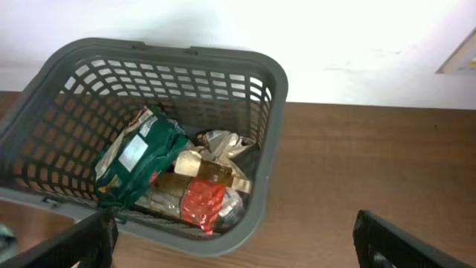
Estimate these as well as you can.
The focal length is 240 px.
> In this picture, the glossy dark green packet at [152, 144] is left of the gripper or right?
That's left.
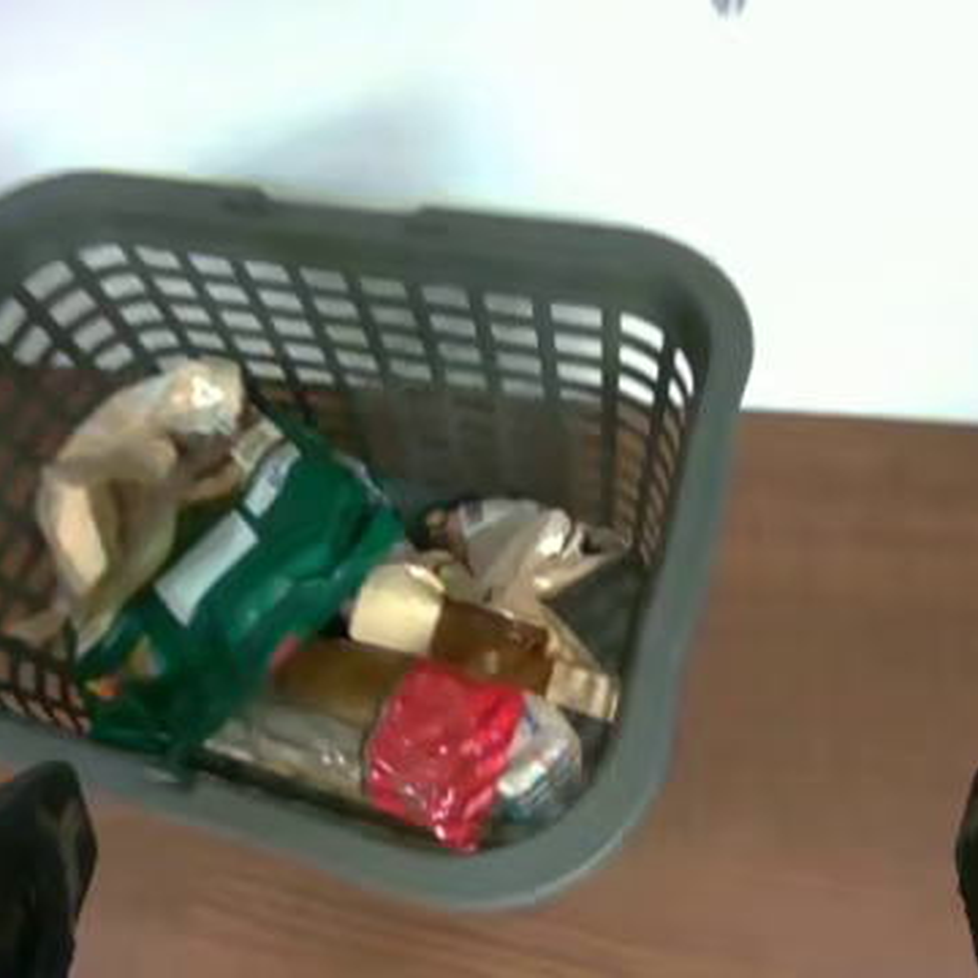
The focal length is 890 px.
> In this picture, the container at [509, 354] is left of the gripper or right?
That's left.
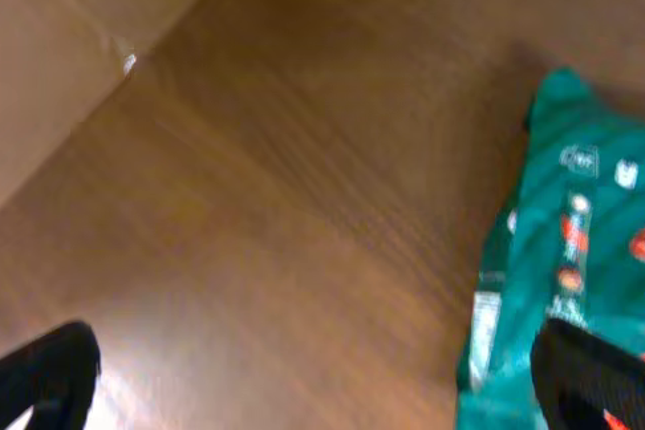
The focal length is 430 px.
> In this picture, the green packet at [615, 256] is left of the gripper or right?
That's right.
